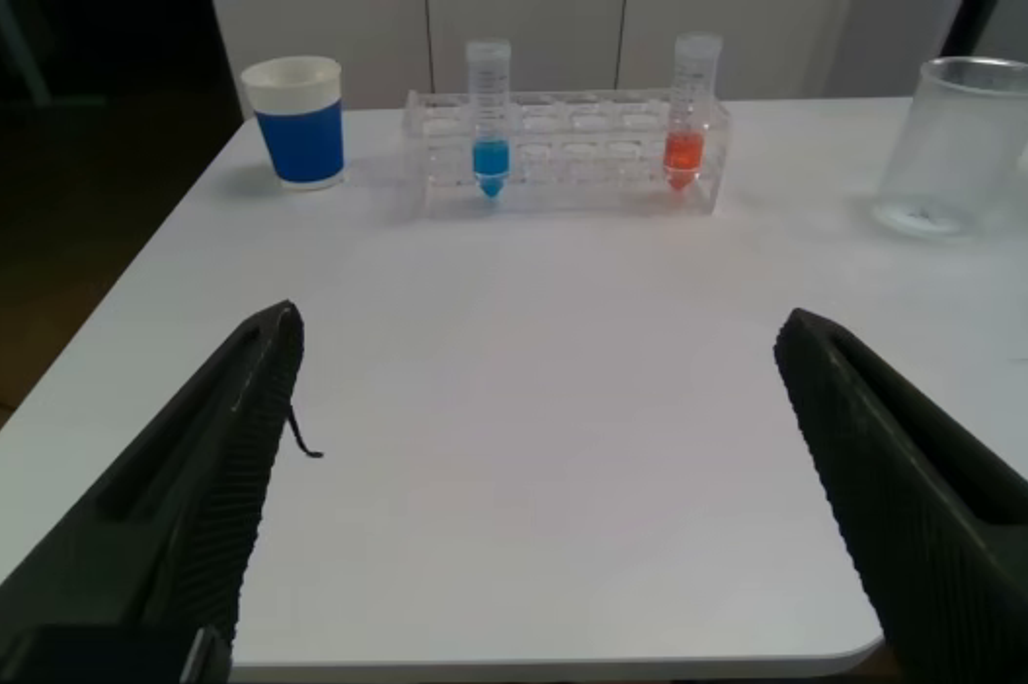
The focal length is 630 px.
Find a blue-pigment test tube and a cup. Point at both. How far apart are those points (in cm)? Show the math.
Blue-pigment test tube: at (488, 51), depth: about 43.9 cm
Cup: at (303, 164), depth: about 52.0 cm
Difference across the image: about 16.2 cm
Depth difference = 52.0 - 43.9 = 8.1 cm
Distance = sqrt(difference across the image^2 + depth difference^2) = sqrt(16.2^2 + 8.1^2) = 18.1 cm
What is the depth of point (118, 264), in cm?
187.3
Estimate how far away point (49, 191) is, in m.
2.24
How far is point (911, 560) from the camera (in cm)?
7.8
